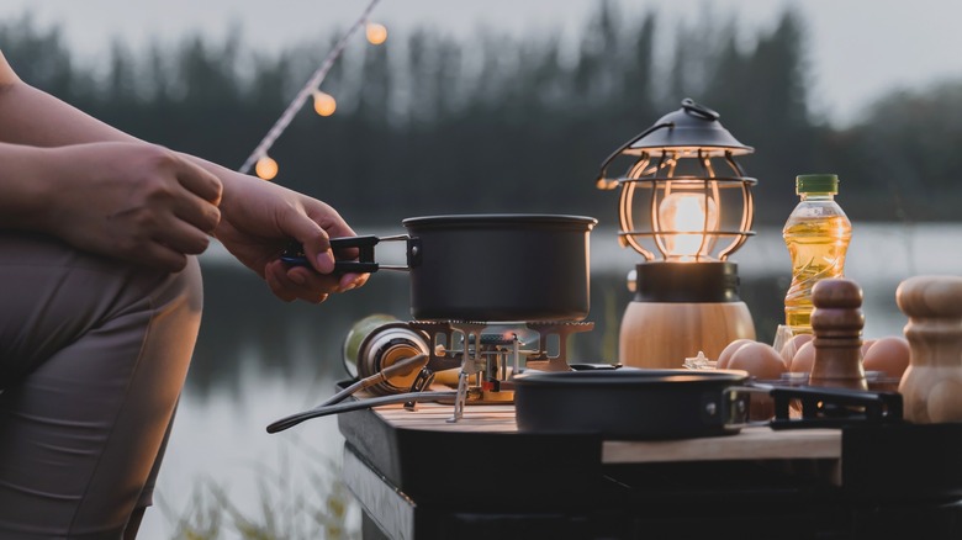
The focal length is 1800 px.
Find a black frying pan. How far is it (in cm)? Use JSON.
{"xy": [677, 405], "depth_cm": 129.0}
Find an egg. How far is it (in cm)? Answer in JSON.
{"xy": [757, 360], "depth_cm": 150.9}
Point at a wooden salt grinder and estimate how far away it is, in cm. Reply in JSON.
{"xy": [838, 334], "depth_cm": 143.9}
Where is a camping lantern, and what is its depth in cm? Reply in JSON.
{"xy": [683, 237], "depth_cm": 194.0}
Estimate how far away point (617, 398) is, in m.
1.29
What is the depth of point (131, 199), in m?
1.27
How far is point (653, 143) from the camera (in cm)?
187.3
